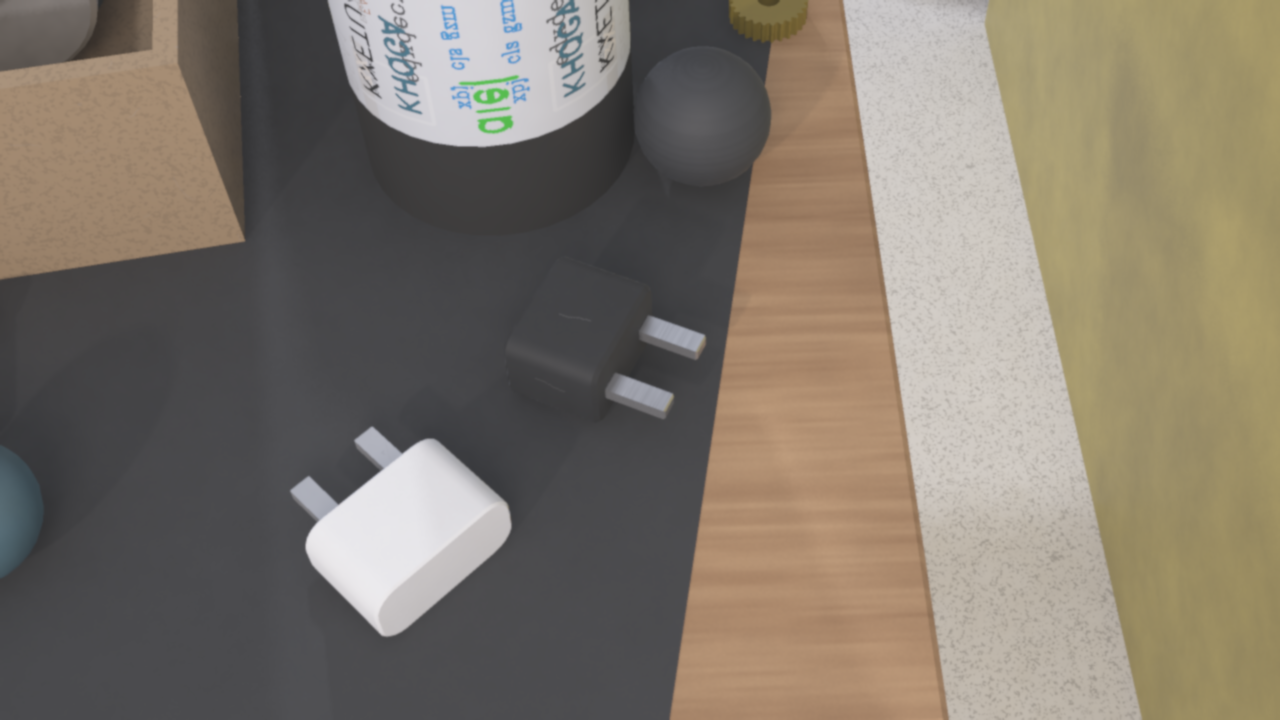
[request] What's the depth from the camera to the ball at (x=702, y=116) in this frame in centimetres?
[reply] 44.2
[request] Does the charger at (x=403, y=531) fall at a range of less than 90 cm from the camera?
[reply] Yes.
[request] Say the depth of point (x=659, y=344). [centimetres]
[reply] 42.4
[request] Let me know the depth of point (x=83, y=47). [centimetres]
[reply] 49.9
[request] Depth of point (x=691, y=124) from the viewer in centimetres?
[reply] 44.3
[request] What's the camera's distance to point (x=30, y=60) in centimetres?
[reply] 49.7
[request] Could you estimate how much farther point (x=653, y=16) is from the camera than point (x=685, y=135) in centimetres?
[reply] 7.8
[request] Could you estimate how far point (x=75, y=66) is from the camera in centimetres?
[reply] 40.7
